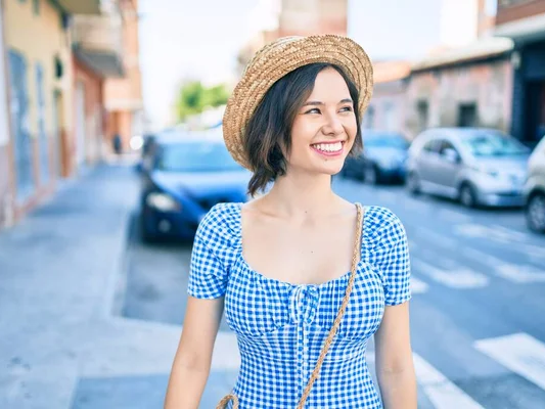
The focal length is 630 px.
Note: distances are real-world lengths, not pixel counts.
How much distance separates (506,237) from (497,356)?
210 inches

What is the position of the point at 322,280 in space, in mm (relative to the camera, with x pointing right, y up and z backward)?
(143, -217, -1807)

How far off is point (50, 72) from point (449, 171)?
964cm

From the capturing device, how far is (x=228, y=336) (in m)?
5.12

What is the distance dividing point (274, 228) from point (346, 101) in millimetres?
432

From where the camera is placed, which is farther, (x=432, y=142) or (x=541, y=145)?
(x=432, y=142)

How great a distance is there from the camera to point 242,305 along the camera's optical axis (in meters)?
1.74

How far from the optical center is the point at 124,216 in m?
11.4

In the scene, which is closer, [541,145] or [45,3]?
[541,145]

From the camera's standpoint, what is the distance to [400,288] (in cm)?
181

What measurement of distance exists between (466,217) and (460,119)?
11387mm

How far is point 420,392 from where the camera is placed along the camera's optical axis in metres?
4.17

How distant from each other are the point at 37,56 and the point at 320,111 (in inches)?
507

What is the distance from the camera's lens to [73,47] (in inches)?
769

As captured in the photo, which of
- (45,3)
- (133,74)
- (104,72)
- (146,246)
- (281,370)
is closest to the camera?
(281,370)

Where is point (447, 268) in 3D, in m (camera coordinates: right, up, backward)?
(2.13, -0.78, -7.76)

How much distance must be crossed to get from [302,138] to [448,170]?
41.1 feet

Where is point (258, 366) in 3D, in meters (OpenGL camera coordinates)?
(-0.04, -0.46, -1.79)

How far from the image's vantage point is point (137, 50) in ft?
174

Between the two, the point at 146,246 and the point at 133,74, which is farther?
the point at 133,74

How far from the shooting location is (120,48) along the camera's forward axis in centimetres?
2149

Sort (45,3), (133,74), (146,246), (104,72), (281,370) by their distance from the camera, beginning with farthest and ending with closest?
(133,74) → (104,72) → (45,3) → (146,246) → (281,370)

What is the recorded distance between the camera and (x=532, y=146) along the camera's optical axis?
59.9 ft
